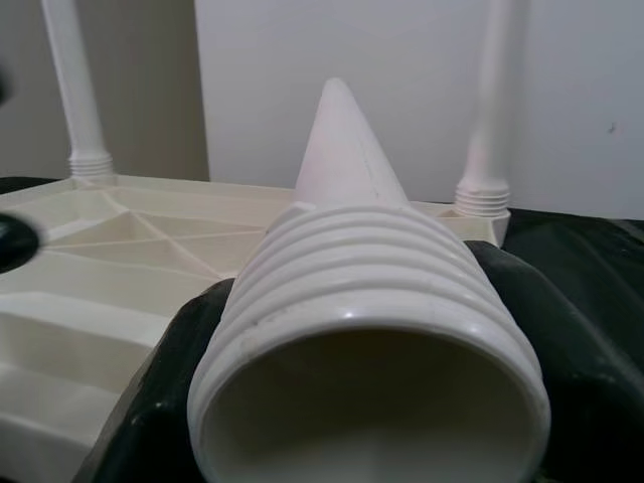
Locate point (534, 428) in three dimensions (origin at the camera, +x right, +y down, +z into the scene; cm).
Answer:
(3.0, 2.7, 5.8)

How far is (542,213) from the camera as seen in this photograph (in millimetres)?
477

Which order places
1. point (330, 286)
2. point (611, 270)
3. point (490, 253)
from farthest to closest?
point (611, 270) → point (490, 253) → point (330, 286)

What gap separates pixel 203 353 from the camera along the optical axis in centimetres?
6.3

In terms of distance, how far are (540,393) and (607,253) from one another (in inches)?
17.15

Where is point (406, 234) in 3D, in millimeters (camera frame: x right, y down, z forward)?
(13, 0, 62)

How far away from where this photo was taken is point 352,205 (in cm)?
6.4

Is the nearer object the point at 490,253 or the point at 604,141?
the point at 490,253

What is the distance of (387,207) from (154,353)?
0.044 meters

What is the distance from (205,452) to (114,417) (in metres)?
0.014

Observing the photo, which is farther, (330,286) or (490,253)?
(490,253)

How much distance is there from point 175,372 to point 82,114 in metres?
0.531

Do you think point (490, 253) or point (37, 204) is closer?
point (490, 253)

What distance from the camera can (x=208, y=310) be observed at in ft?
0.233

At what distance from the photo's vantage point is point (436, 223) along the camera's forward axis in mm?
67

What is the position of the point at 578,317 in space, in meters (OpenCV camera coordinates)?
(0.039, 0.012, 0.062)

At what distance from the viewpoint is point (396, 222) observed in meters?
0.063

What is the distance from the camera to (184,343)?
2.56 inches

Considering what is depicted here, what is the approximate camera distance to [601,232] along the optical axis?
0.456 meters

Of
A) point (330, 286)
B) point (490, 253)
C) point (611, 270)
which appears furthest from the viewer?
point (611, 270)

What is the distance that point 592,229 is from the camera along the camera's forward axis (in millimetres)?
466

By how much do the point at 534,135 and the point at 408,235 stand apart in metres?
0.458
